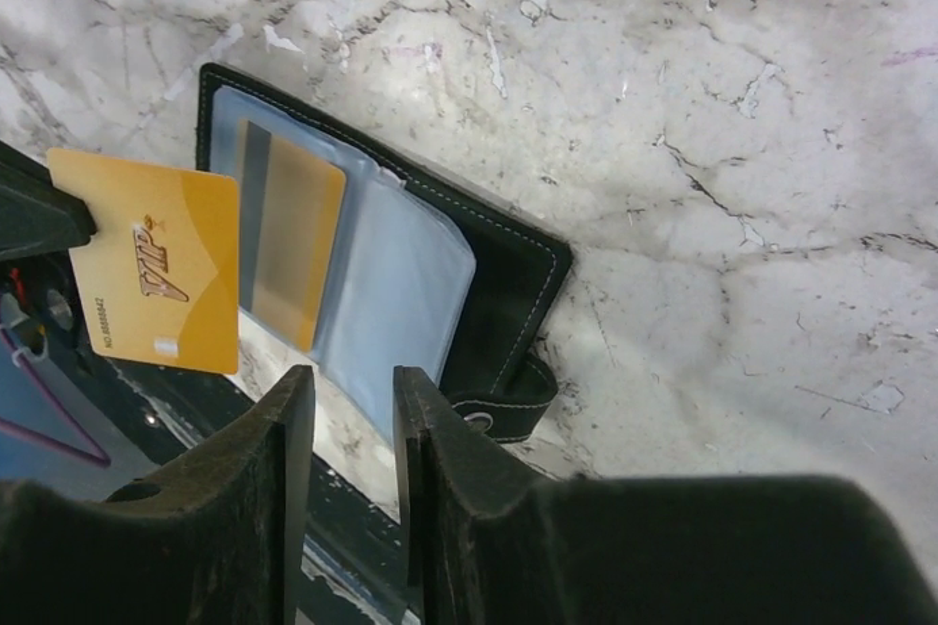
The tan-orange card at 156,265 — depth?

roughly 0.186m

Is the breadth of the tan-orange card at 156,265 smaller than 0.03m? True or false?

false

